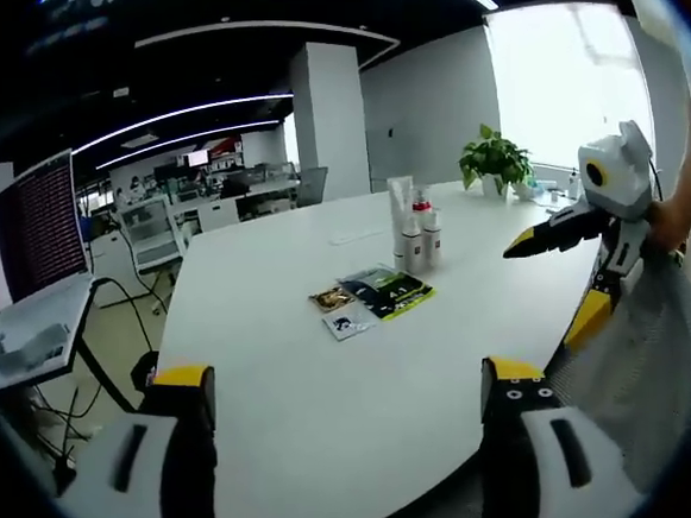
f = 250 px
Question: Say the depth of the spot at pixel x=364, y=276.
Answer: 49.7cm

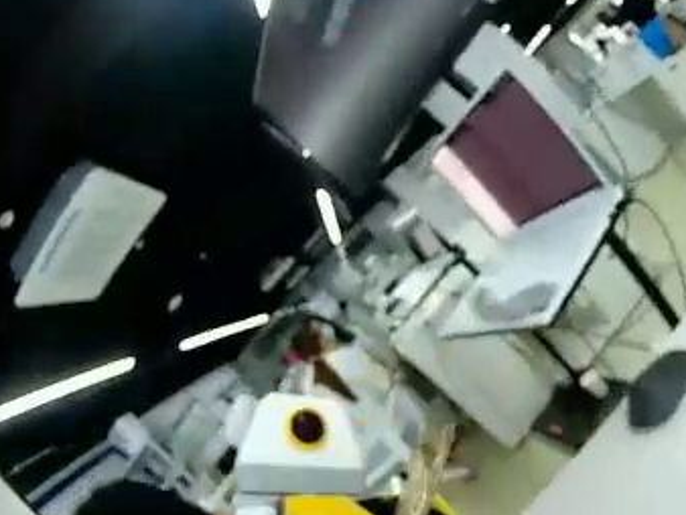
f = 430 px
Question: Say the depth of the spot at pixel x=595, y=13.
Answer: 401.6cm

